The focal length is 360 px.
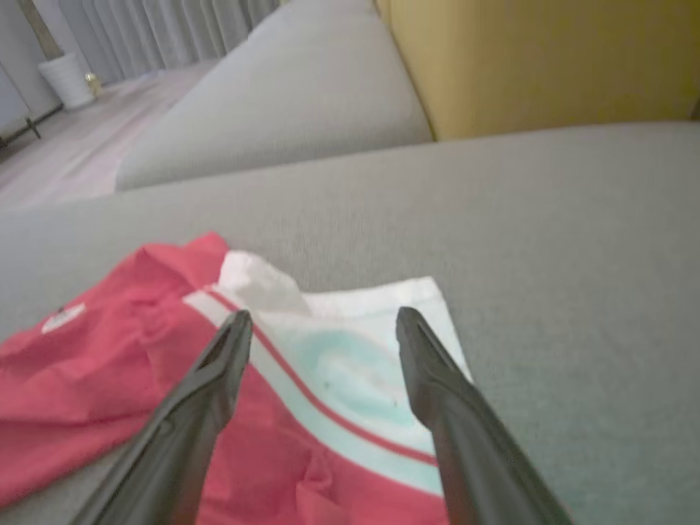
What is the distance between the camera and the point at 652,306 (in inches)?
7.84

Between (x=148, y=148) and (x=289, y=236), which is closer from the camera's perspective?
(x=289, y=236)

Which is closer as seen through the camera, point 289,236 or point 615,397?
point 615,397

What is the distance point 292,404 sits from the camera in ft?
0.46

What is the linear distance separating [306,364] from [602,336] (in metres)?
0.15

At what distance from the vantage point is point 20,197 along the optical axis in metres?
1.56

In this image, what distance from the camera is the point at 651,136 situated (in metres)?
0.36

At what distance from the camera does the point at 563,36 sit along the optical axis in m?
0.43

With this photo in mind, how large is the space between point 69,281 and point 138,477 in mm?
307

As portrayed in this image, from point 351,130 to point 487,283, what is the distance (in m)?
0.41

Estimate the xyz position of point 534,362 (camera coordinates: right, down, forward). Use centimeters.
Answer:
(9.1, 5.0, 18.2)

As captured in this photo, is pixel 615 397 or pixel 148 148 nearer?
pixel 615 397

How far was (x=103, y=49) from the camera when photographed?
331.3 cm

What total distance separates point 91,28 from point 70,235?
4145mm

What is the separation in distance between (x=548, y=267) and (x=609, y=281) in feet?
0.10

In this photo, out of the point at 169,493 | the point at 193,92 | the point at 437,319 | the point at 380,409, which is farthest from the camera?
the point at 193,92

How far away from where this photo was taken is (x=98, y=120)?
7.817 ft

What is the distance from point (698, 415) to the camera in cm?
15.7

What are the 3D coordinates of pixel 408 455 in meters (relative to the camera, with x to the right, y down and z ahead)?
(0.023, 0.076, 0.138)

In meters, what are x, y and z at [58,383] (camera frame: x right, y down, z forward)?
(-0.156, 0.064, 0.173)

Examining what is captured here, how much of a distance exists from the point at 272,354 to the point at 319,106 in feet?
1.81

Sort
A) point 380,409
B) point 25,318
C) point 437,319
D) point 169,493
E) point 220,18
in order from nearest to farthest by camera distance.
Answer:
point 169,493 → point 380,409 → point 437,319 → point 25,318 → point 220,18

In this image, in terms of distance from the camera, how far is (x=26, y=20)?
2658 millimetres
